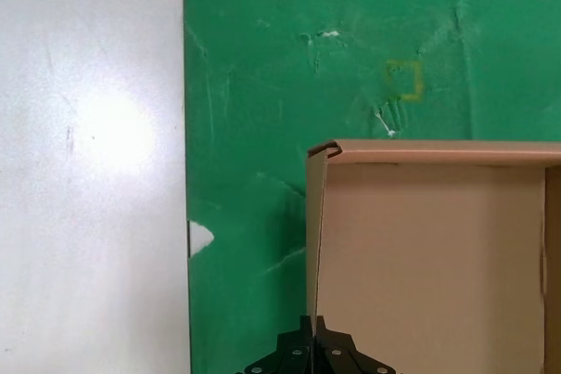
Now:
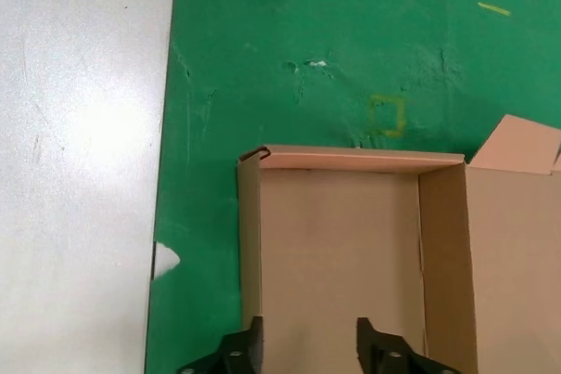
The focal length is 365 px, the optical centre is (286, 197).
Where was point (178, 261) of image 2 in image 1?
[213, 238]
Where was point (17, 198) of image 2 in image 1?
[56, 188]
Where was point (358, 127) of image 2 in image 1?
[376, 94]
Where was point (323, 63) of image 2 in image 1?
[335, 33]
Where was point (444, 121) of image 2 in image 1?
[463, 81]
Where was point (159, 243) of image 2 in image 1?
[192, 222]
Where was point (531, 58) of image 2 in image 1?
[550, 8]
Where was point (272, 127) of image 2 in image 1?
[291, 101]
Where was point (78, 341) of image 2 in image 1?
[126, 321]
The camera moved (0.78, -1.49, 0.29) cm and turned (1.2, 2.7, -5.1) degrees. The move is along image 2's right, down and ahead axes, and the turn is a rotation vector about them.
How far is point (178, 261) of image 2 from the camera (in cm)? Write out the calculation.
Same point in image 1: (213, 238)
Lens distortion: small
Without the rotation = (213, 238) rotated by (-1.2, -2.7, 5.1) degrees = (191, 239)
Disparity in y = 239 − 261 = -22 px
Pixels from centre = 239 − 197 = 42 px
Depth = (focal length × move down − pixels from centre × move ahead) / disparity = (365 × (-1.49) − 42 × 0.29) / (-22) = (-543.85 − 12.18) / (-22) = -556.03 / (-22) = 25.3 cm
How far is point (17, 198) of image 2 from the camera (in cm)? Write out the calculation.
Same point in image 1: (56, 188)
Lens distortion: small
Without the rotation = (56, 188) rotated by (-1.2, -2.7, 5.1) degrees = (33, 174)
Disparity in y = 174 − 198 = -24 px
Pixels from centre = 174 − 197 = -23 px
Depth = (focal length × move down − pixels from centre × move ahead) / disparity = (365 × (-1.49) − (-23) × 0.29) / (-24) = (-543.85 − (-6.67)) / (-24) = -537.18 / (-24) = 22.4 cm
